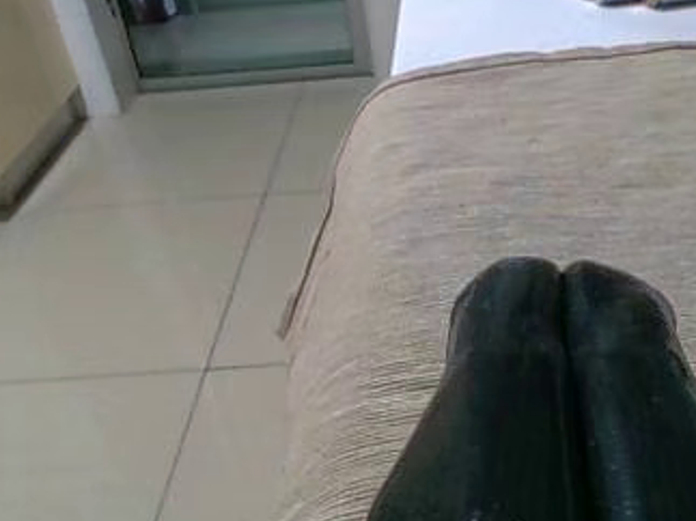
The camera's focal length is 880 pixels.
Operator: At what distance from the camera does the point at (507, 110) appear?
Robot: Around 0.326 meters.
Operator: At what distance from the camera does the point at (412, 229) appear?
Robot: Around 0.266 meters.
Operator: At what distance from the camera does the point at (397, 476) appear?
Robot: Around 0.072 meters.
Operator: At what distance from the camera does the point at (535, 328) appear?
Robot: Around 0.081 meters.
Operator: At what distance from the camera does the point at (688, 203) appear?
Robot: Around 0.256 meters.
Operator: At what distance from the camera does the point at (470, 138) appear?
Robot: Around 0.311 meters.
